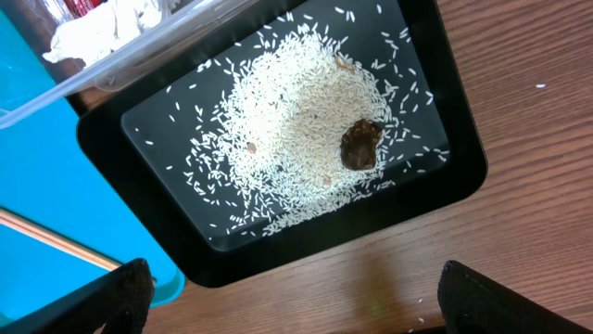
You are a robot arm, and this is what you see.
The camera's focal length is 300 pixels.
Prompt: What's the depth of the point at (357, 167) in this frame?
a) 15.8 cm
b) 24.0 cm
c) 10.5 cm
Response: b

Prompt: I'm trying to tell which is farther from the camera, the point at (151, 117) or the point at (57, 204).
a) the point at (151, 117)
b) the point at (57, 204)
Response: b

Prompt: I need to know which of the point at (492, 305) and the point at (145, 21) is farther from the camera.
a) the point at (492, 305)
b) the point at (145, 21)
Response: b

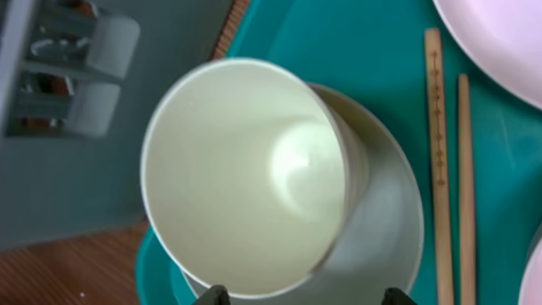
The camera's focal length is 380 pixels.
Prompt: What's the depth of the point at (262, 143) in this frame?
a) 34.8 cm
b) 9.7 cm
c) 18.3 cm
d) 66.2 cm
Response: c

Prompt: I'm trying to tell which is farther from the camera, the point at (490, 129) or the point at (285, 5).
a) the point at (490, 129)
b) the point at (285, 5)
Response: b

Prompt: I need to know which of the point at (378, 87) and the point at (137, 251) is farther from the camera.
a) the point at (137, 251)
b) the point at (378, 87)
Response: a

